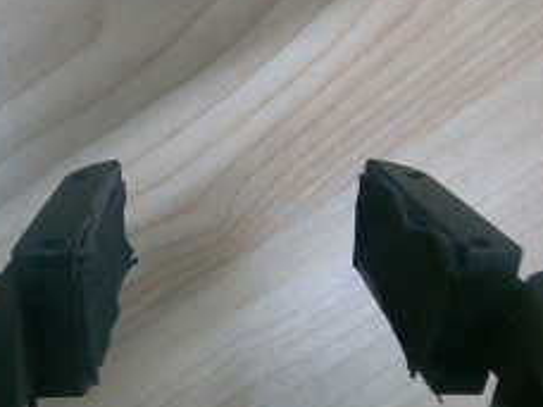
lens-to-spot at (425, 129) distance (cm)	16.1
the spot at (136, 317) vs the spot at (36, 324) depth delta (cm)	6.0
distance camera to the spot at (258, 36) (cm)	15.1
